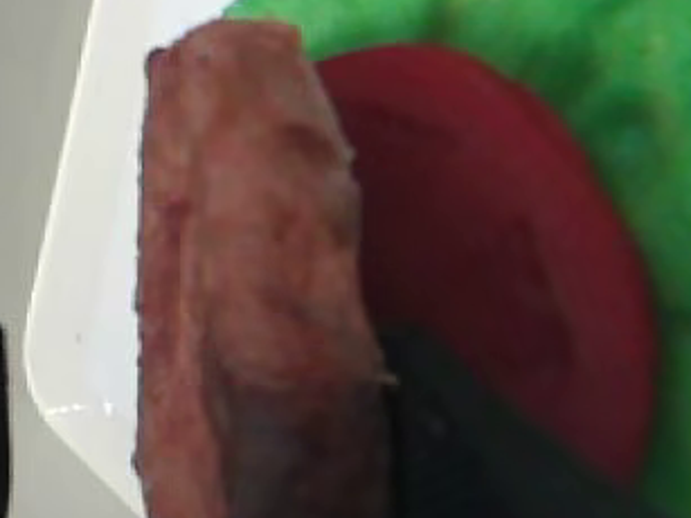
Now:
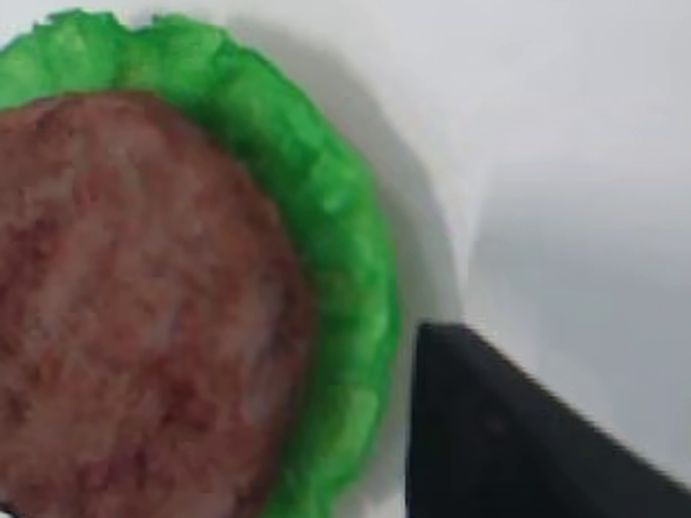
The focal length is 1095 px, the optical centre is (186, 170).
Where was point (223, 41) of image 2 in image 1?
out of view
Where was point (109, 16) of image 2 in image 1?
out of view
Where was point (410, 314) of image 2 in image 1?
out of view
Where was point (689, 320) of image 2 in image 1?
out of view
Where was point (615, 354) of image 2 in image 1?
out of view
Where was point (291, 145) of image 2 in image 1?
out of view
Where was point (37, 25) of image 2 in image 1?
out of view
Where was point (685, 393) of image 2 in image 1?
out of view
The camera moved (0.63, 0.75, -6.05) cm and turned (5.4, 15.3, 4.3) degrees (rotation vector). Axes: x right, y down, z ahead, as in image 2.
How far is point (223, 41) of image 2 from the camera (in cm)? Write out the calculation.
In image 1: out of view, so can't triangulate
Depth ≈ 21.3 cm
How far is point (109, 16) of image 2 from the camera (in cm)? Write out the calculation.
In image 1: out of view, so can't triangulate
Depth ≈ 22.0 cm
